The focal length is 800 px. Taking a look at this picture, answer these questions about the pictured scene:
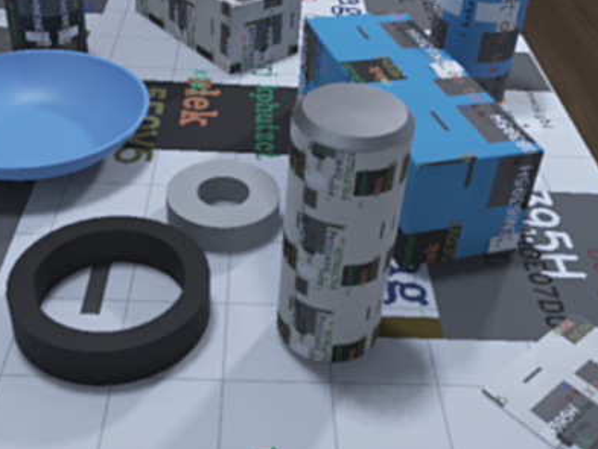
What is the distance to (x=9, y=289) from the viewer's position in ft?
1.294

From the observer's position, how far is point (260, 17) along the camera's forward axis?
0.622 meters

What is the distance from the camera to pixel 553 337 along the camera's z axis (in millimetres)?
428

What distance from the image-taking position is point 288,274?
1.246 feet

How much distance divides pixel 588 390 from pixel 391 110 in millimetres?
178

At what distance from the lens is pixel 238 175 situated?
49.3cm

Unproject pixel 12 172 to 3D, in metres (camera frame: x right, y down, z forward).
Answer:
(-0.167, -0.030, 0.464)

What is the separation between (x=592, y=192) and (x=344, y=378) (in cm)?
24.6

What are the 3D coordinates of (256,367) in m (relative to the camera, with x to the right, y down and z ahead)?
(-0.021, 0.071, 0.398)

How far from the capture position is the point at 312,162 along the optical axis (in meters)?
0.331

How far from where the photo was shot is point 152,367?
0.386 m

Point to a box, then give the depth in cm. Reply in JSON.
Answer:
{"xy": [452, 142], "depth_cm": 44.0}

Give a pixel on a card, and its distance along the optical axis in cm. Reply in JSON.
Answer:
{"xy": [572, 385], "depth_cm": 40.3}

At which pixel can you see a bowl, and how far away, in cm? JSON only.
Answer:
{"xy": [28, 113], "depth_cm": 56.0}

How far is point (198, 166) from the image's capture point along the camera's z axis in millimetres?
497
